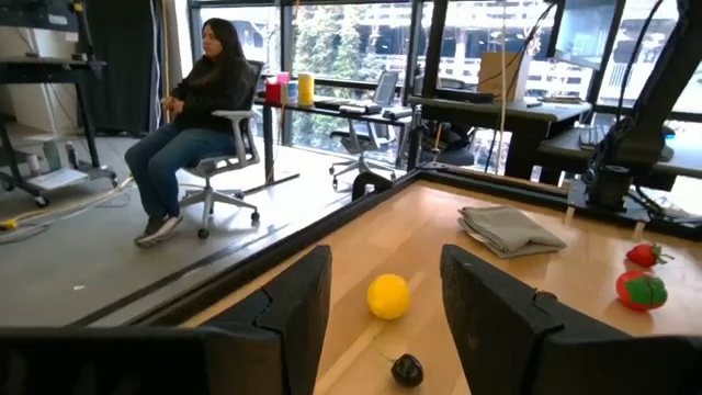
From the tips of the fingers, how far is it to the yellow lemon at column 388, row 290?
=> Roughly 25.3 cm.
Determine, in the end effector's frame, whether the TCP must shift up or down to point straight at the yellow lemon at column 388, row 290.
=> Down.
